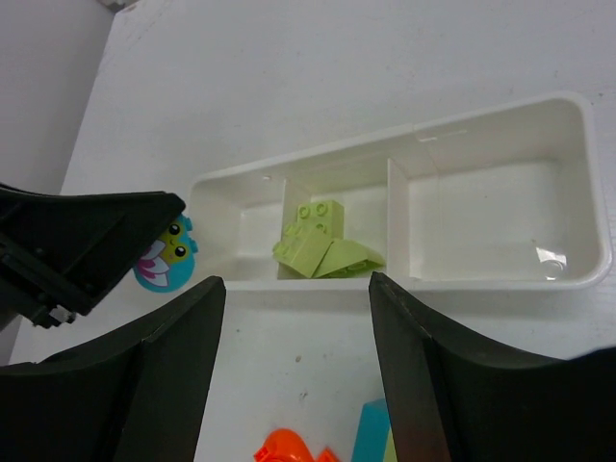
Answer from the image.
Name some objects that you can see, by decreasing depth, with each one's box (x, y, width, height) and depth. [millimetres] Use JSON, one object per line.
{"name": "green toy block", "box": [297, 200, 48, 39], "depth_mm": 286}
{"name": "green toy block", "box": [313, 240, 72, 38], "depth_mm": 257}
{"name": "green toy block", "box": [272, 223, 60, 55], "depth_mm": 254}
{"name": "white plastic organizer tray", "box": [189, 92, 422, 199], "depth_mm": 241}

